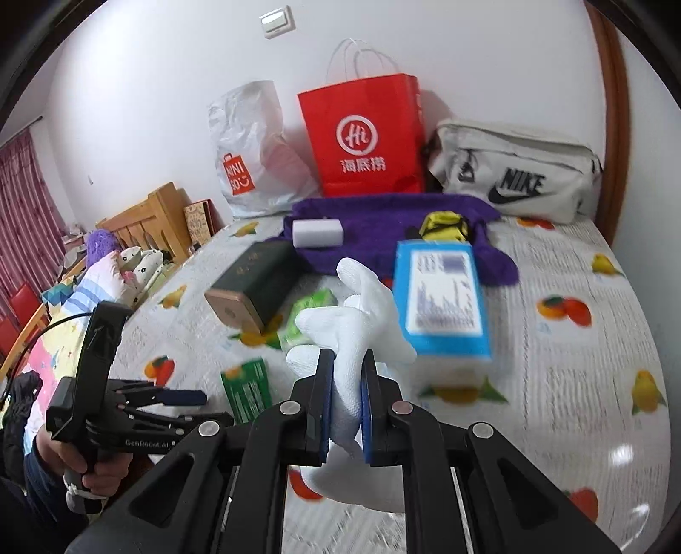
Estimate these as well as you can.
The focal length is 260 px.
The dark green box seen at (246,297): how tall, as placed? I'd say 2.4 inches.
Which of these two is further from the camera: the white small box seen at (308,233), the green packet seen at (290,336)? My answer is the white small box.
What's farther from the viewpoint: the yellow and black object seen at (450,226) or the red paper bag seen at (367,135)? The red paper bag is more distant.
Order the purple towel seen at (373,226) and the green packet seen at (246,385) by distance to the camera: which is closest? It's the green packet.
